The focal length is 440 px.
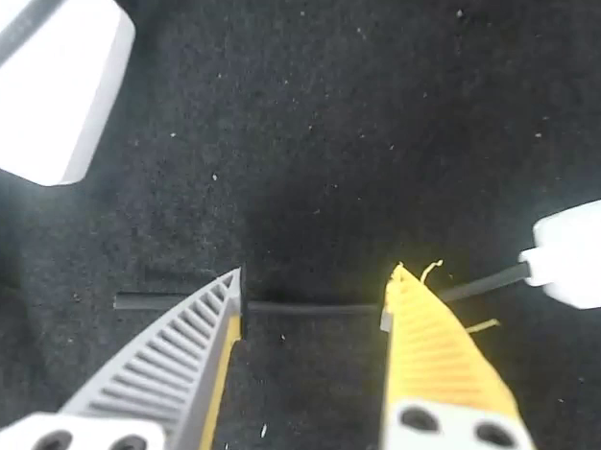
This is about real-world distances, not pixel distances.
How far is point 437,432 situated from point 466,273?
0.086 meters

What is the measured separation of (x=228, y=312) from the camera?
11.0 centimetres

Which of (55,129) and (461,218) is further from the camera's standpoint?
(461,218)

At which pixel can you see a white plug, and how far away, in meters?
(573, 265), 0.137 meters

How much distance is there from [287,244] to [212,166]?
3.4cm

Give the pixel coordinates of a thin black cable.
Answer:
(309, 308)

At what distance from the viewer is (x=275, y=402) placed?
0.151m

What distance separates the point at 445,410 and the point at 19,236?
0.127 m

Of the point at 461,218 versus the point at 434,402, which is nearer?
the point at 434,402

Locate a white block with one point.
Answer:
[51, 93]

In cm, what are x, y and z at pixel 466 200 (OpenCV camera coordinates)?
(5.5, -0.8, 14.6)

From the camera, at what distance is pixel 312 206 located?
0.141 meters

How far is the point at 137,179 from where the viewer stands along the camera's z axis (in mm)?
133

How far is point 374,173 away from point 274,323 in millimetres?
60

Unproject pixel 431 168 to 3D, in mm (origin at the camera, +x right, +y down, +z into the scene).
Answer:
(43, -18, 144)

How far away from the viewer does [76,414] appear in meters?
0.075

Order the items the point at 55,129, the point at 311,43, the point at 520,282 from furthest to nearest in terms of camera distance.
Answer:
the point at 520,282 > the point at 311,43 > the point at 55,129

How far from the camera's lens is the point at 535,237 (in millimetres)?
150

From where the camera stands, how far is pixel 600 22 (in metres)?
0.142

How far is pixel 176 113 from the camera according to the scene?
132 millimetres
